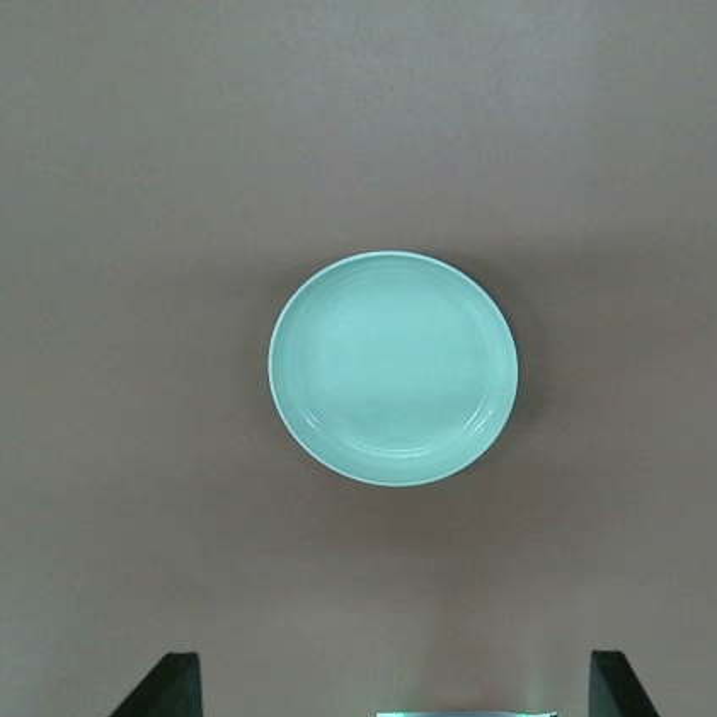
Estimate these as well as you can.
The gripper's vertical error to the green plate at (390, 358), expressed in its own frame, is 76 mm up.
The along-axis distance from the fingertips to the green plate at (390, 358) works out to 386 mm.
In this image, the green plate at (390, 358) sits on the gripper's left.
